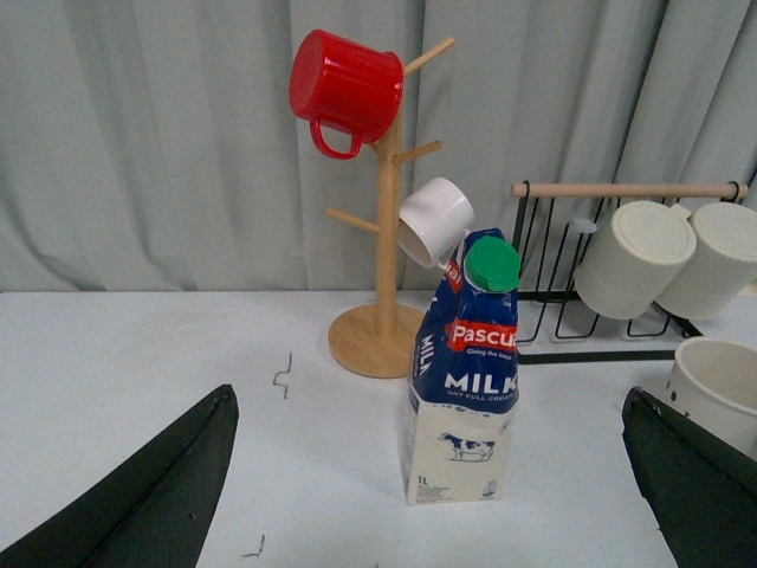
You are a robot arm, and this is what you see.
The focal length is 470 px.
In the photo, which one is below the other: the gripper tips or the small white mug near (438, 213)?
The gripper tips.
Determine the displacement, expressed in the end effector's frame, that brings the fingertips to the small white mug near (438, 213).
Right: 2.0 inches, down: 3.7 inches, forward: 14.1 inches.
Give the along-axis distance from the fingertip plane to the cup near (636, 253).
Approx. 11.6 inches.
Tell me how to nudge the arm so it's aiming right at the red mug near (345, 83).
Left: 1.3 inches, up: 1.1 inches.
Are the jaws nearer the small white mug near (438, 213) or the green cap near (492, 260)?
The green cap.
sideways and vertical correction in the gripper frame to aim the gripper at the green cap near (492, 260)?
Right: 2.2 inches, down: 1.9 inches.
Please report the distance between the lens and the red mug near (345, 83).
Approx. 13.6 inches.
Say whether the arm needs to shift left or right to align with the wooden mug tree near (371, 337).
Left.
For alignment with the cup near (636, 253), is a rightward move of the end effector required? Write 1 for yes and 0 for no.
1
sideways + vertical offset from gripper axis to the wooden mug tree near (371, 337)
Left: 0.6 inches, down: 9.3 inches.
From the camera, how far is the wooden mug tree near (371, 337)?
Approx. 20.6 inches.
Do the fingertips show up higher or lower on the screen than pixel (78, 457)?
Higher.
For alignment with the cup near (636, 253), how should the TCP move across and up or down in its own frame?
Right: 8.6 inches, down: 4.2 inches.
